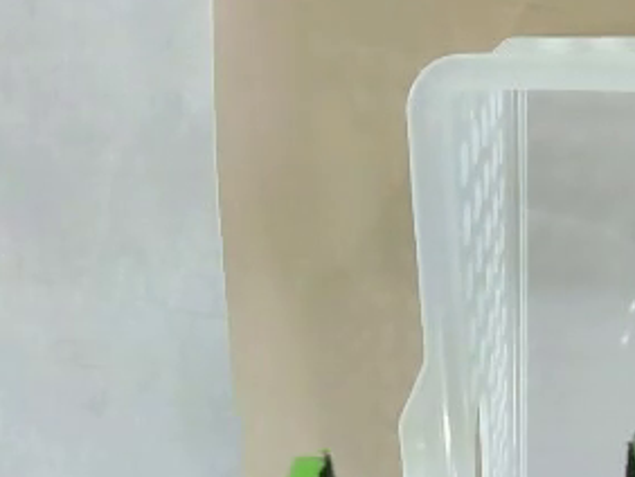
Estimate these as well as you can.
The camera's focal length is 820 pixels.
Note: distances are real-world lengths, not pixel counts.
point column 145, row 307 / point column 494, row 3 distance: 117.3 cm.
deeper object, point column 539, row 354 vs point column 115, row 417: Point column 115, row 417.
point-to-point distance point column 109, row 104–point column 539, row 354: 105.2 cm.
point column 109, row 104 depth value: 117.6 cm.
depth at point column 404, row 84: 19.8 cm.
